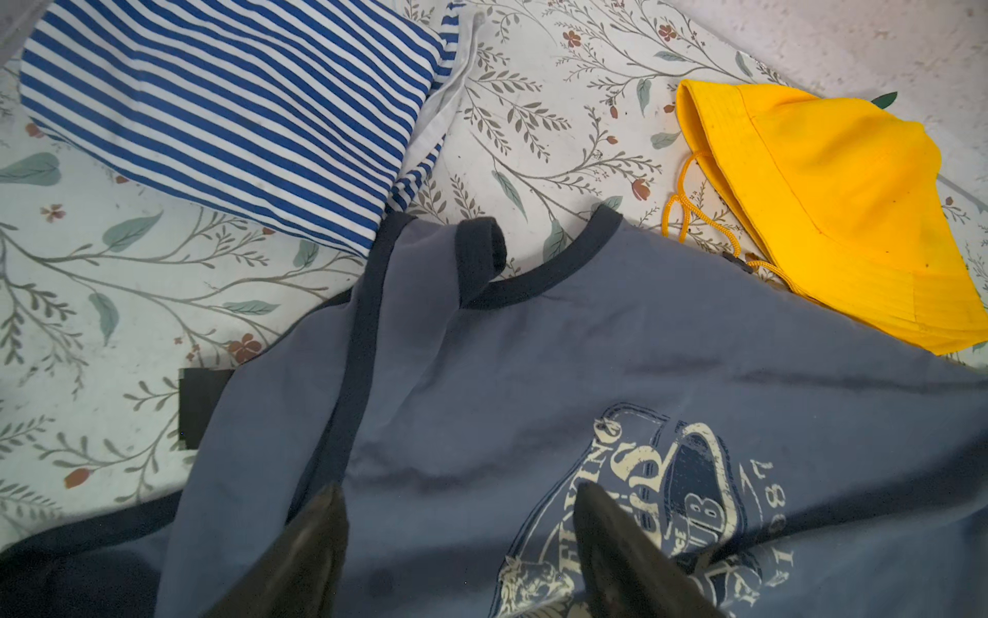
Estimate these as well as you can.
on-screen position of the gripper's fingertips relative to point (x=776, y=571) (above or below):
Above.
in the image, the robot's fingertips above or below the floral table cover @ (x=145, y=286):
Below.
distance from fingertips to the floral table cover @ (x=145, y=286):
212 millimeters.
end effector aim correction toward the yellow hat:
272 millimeters right and 57 millimeters up.
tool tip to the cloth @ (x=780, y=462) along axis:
106 millimeters.
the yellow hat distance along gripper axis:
212 millimeters.
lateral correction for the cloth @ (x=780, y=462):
Right.
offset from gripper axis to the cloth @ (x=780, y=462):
220 millimeters right and 111 millimeters down.
